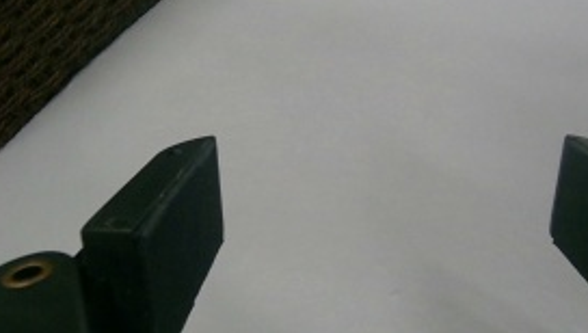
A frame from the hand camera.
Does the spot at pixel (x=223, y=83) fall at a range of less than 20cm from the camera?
Nope.

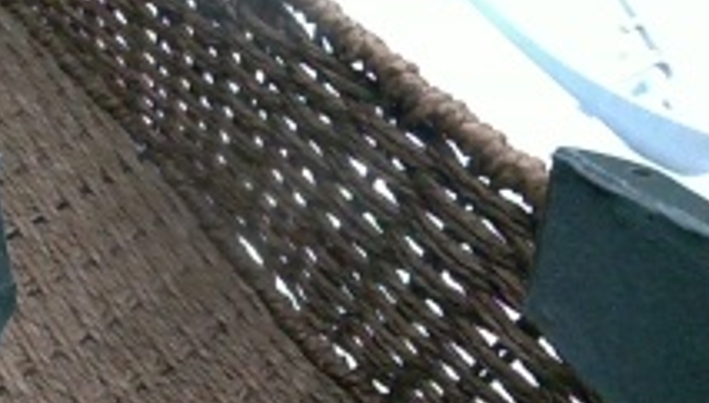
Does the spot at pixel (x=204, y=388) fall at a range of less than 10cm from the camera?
Nope.

